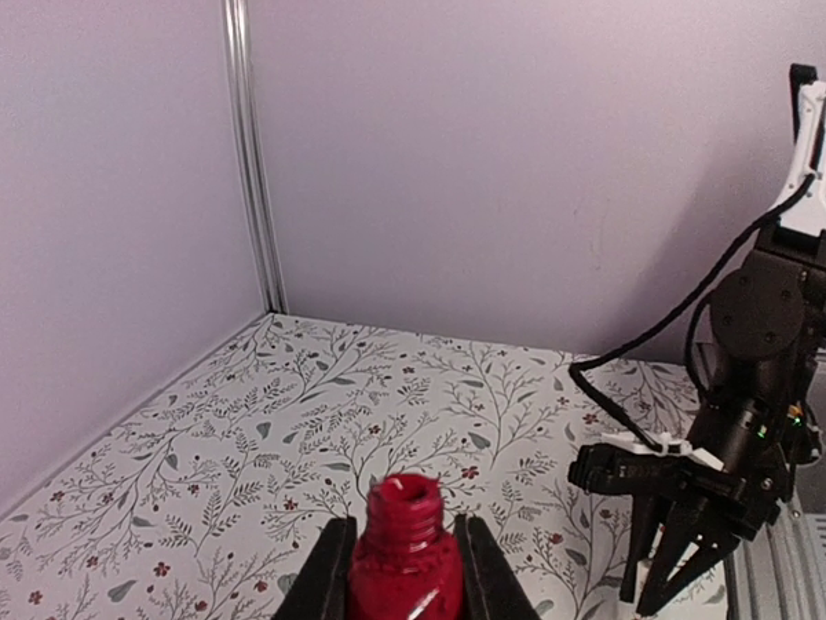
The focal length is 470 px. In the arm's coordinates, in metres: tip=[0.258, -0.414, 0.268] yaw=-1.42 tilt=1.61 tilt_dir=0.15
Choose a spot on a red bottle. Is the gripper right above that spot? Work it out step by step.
Red bottle: pixel (405, 573)
Spot straight below the gripper: below the picture
Offset right in the picture ≈ 0.002 m
Offset up in the picture ≈ -0.023 m (as if seen from straight overhead; perspective puts the point's pixel above the landing spot)
Picture right, in the arm's axes = (cos(yaw), sin(yaw)) = (cos(-1.42), sin(-1.42)) = (0.150, -0.989)
Picture up, in the arm's axes = (-sin(yaw), cos(yaw)) = (0.989, 0.150)
Move = offset right × picture right + offset up × picture up = 0.002 × (0.150, -0.989) + (-0.023) × (0.989, 0.150) = (-0.022, -0.005) m
Goal = tip + move = (0.258, -0.414) + (-0.022, -0.005) = (0.236, -0.419) m
Length of the move = √((-0.022)² + (-0.005)²) = 0.023 m
Lined up (within 0.02 m)? 0.023 ≥ 0.02, so no
